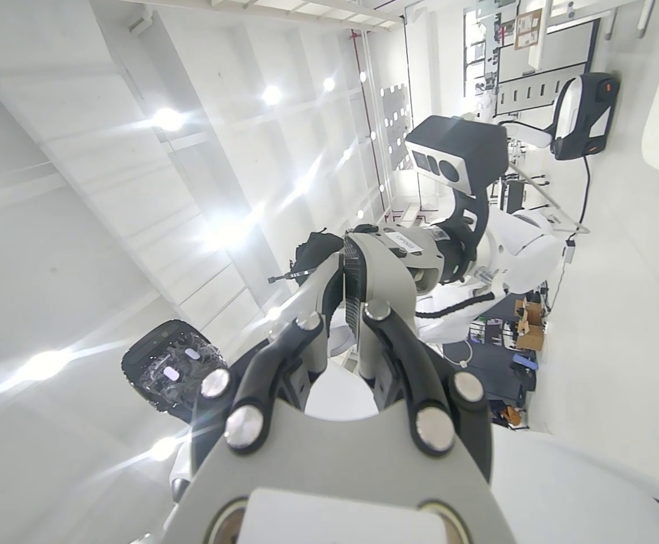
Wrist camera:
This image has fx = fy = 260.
What distance separates the spot at x=599, y=124 from the camera (meters)? Answer in JSON. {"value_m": 1.68}
How far back from the spot at x=602, y=112 is the spot at x=187, y=249 along the optical axis (meters)? Answer in JSON. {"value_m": 1.67}
how far is it the spot at x=215, y=76 to the spot at x=126, y=50
Use meters. Answer in JSON. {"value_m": 1.02}
Find the distance between the spot at x=86, y=266 and the camera. Use meters. Answer in JSON. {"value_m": 2.87}
Report the depth value at the spot at x=126, y=50. Use meters. Answer in JSON. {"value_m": 2.78}
Which one's nearer, the spot at x=149, y=209 or the spot at x=215, y=76? Answer in JSON. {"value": "spot at x=149, y=209"}
